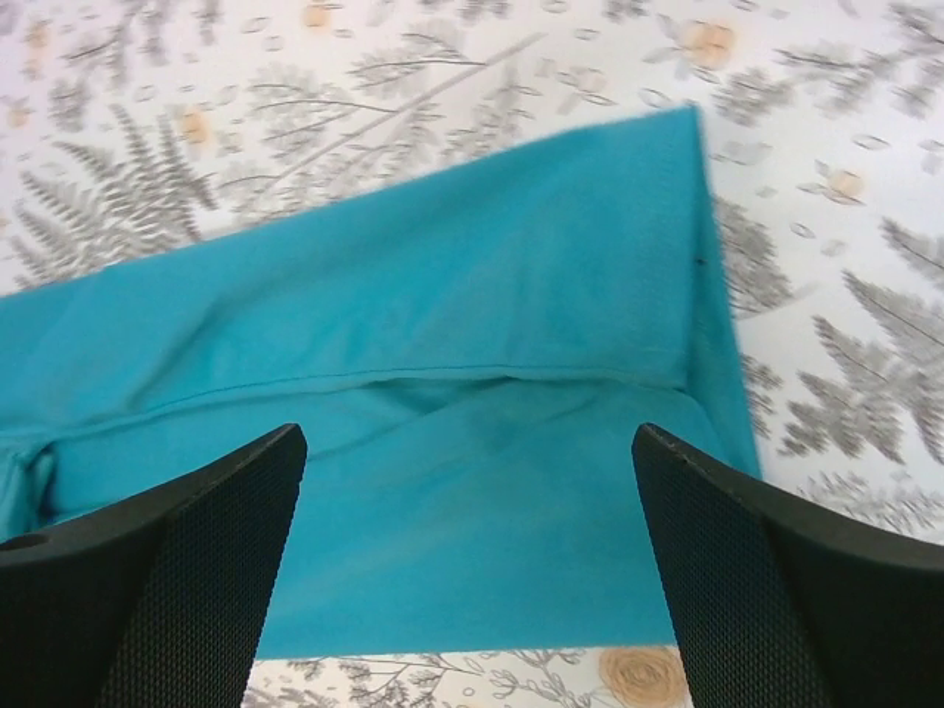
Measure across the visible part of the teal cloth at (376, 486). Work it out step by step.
Actual span ≈ 21.4 cm
Endpoints: (328, 207), (405, 651)
Apparent span = sqrt((405 - 328)^2 + (651 - 207)^2) = 451 px
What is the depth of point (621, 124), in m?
0.203
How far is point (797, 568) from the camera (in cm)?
7.3
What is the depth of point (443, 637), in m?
0.278
